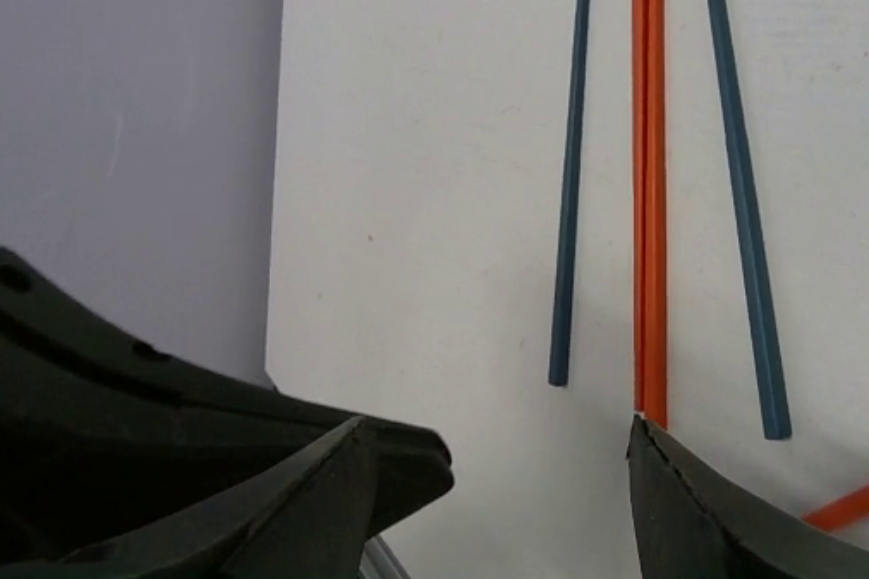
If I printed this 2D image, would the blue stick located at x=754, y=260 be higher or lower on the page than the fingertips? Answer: Higher
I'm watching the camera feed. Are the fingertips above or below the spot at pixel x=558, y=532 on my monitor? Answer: Above
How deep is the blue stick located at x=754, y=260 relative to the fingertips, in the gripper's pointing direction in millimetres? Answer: Roughly 85mm
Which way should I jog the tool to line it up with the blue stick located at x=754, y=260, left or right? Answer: Right
